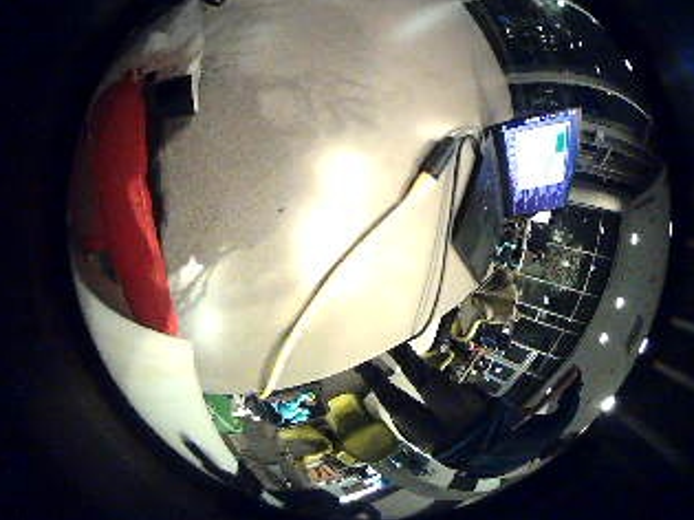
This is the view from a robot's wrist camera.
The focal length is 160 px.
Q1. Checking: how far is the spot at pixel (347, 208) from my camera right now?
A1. 0.110m.

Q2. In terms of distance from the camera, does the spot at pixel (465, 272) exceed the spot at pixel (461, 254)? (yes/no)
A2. Yes.

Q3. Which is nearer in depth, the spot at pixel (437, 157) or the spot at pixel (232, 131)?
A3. The spot at pixel (232, 131).

